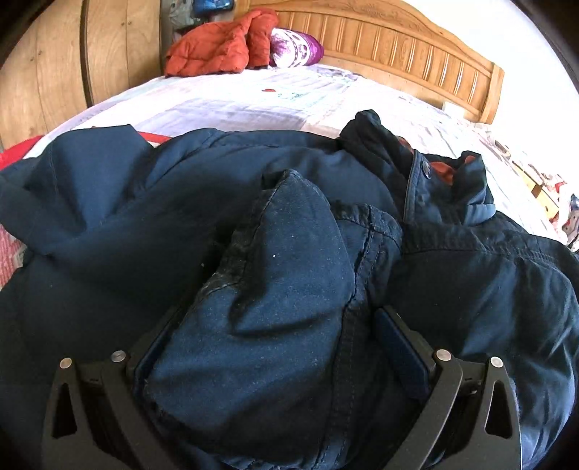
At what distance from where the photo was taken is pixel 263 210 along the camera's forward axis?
0.314 feet

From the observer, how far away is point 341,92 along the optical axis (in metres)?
0.56

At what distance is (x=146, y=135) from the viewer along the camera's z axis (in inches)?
10.51

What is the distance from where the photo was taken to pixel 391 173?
0.18 metres

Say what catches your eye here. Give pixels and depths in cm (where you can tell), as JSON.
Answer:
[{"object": "orange coat", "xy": [221, 48]}, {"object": "collar", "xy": [449, 180]}, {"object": "purple pillow", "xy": [294, 47]}, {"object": "bed", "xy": [235, 101], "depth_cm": 38.7}, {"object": "headboard", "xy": [397, 47]}]

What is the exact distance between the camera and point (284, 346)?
7.3 cm

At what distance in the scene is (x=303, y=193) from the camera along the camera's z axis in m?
0.10

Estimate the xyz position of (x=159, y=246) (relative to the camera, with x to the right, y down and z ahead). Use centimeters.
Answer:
(-7.6, 0.2, 12.3)

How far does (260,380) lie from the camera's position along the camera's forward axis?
6.5 centimetres

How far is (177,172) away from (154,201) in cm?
3.2

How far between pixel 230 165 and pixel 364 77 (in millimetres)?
1511

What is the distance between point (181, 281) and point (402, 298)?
124 millimetres

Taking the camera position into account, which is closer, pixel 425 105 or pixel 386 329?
pixel 386 329

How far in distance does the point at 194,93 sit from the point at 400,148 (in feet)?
1.71

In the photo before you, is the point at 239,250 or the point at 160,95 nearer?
the point at 239,250

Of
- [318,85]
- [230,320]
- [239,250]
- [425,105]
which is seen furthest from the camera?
[425,105]

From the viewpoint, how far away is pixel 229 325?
0.07 m

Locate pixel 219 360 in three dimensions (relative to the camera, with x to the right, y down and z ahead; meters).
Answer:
(-0.021, 0.038, 0.064)
